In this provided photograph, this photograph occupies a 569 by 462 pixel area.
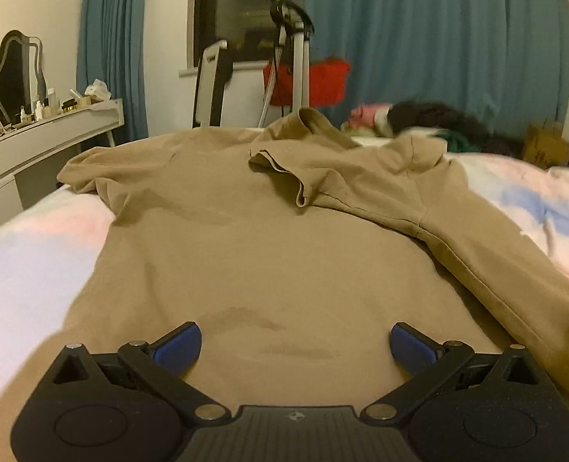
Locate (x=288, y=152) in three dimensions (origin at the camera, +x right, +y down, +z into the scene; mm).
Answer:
(3, -79, 289)

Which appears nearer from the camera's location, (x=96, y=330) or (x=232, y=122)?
(x=96, y=330)

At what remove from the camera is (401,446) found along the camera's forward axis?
1.74 inches

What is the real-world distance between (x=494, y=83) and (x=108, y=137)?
90.72 inches

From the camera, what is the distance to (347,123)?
1.360 m

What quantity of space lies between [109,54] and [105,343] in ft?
6.927

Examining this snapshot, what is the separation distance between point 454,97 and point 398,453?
171.6 cm

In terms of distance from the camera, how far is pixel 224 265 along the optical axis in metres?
0.192

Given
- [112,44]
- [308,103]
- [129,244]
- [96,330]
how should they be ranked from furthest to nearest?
[112,44], [308,103], [129,244], [96,330]

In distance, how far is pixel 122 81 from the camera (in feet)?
5.124

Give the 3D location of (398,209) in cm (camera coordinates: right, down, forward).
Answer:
(9.0, -1.8, 22.0)

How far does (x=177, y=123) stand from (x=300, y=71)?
1135mm

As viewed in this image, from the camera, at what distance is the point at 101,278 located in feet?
0.571

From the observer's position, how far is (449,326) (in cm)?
14.0

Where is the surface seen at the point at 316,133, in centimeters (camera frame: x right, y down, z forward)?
(4.2, -13.6, 39.1)

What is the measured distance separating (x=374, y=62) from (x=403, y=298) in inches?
60.36

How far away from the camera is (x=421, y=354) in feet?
0.319

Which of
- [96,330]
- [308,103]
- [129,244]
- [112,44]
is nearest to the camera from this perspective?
[96,330]

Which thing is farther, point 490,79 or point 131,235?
point 490,79

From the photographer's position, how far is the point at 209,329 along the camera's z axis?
0.484ft

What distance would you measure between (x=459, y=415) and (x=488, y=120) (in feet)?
5.747

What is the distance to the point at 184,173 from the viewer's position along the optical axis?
11.35 inches

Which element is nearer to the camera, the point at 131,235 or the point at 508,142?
the point at 131,235
